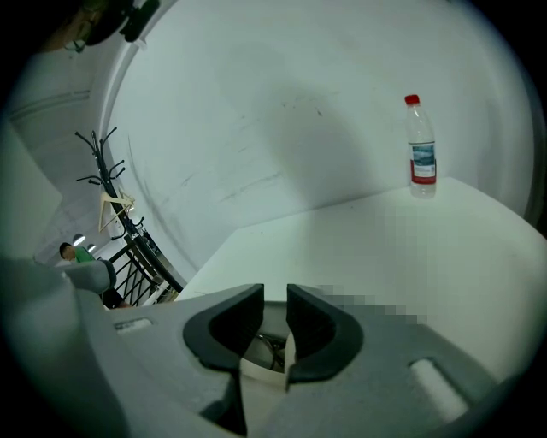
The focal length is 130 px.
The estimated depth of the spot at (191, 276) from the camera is 41.6 in.
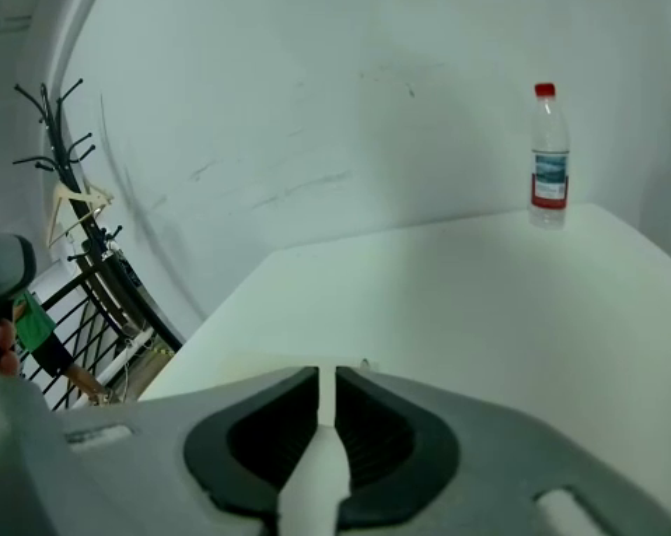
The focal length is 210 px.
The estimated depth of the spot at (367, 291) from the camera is 13.0 in.
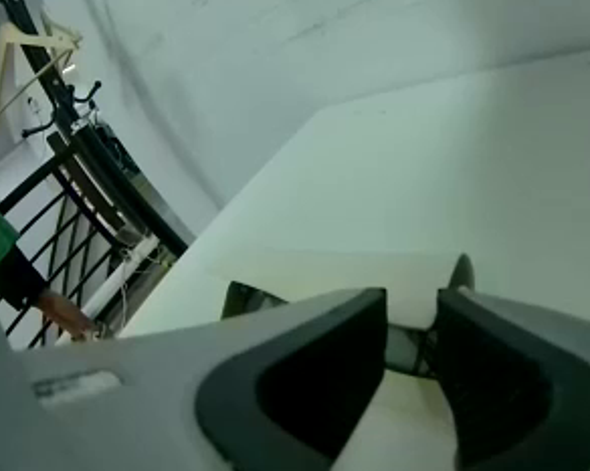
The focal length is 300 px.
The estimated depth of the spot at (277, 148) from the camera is 28.4 in.
